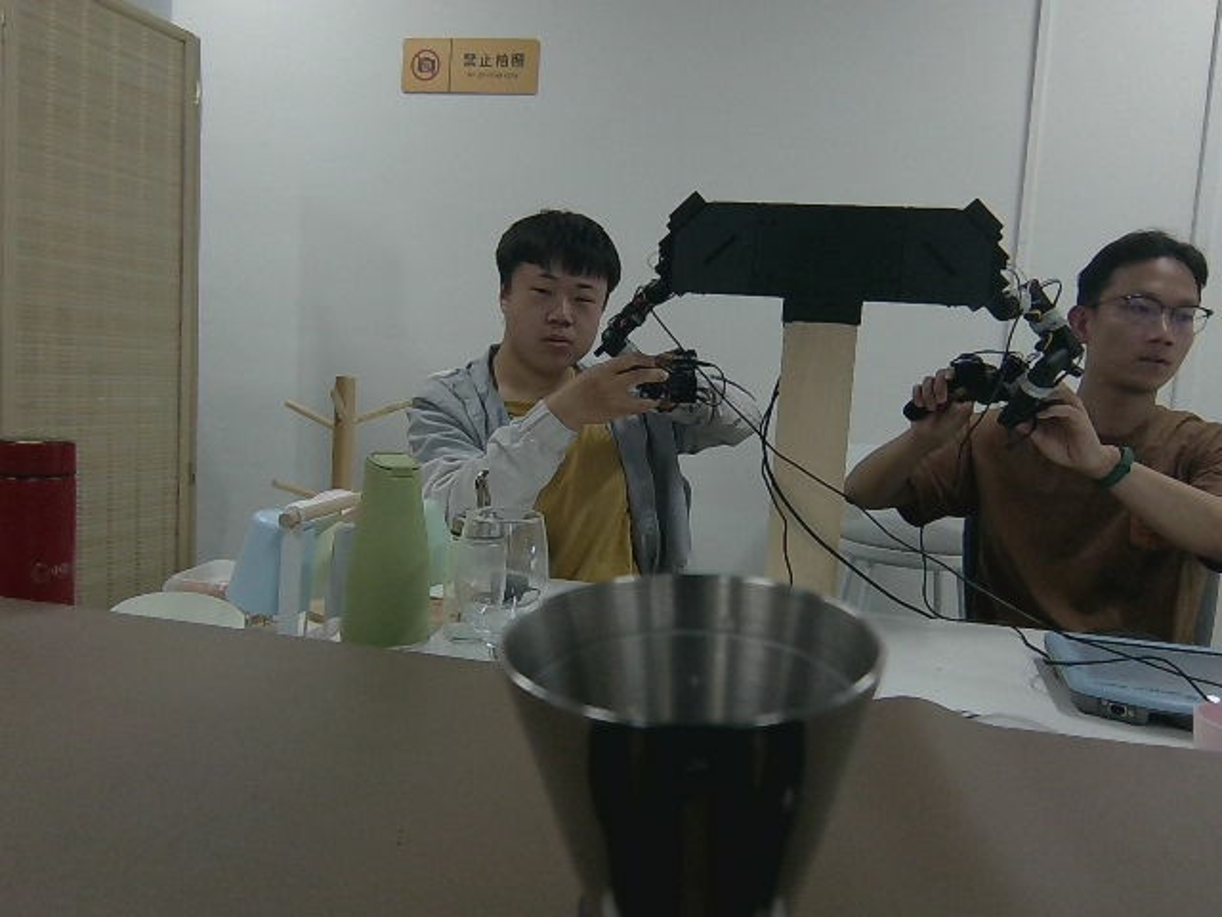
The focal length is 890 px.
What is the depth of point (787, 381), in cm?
115.8
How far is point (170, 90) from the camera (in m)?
1.75
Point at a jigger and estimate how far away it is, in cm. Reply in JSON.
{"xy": [715, 822], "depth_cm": 20.6}
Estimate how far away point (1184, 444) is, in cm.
144.5
